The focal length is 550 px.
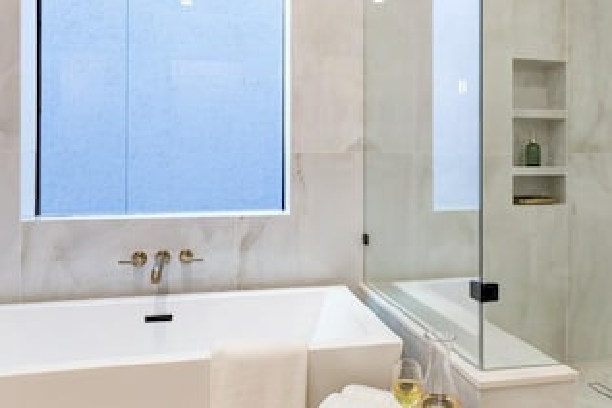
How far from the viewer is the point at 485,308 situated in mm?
1785

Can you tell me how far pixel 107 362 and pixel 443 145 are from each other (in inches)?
51.8

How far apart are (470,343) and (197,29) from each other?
1997mm

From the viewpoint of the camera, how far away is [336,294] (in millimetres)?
2532

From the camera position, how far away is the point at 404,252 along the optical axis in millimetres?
2367

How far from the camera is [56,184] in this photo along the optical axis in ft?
9.05

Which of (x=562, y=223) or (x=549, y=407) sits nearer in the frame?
(x=549, y=407)

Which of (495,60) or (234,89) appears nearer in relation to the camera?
(495,60)

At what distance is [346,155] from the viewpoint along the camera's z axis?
2685 millimetres

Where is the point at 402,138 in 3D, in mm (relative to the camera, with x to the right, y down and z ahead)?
(422, -289, 2338)

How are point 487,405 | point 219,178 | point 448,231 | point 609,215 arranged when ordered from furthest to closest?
point 219,178 > point 609,215 > point 448,231 > point 487,405

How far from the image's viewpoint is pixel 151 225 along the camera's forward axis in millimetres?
2564

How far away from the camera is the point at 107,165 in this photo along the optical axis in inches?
111

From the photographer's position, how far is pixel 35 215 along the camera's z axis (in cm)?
267

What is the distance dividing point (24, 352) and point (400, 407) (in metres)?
1.58

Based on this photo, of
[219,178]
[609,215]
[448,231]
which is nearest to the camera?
[448,231]

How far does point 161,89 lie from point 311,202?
0.94 metres

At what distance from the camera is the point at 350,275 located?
108 inches

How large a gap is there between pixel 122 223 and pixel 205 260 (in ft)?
1.31

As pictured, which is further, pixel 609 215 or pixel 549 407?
pixel 609 215

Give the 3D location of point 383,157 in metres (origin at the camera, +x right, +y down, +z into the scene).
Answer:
(0.36, -0.22, 2.52)

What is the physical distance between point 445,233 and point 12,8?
6.56 ft

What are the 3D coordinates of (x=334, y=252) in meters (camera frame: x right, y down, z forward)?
(0.15, 0.22, 2.72)
